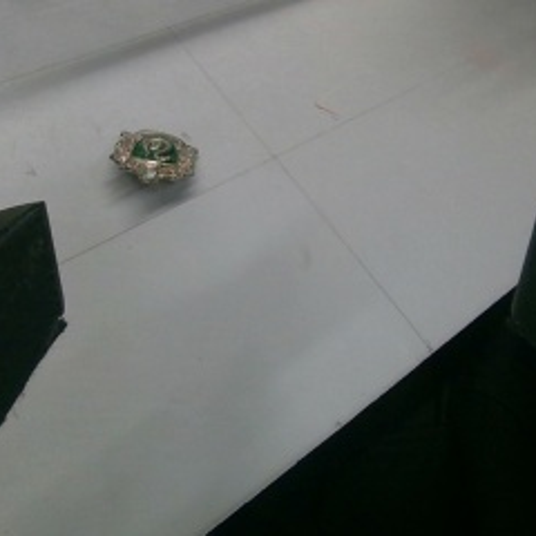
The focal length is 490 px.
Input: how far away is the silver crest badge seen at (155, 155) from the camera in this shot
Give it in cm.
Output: Somewhere near 19.7 centimeters.
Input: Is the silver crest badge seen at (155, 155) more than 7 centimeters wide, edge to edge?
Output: no
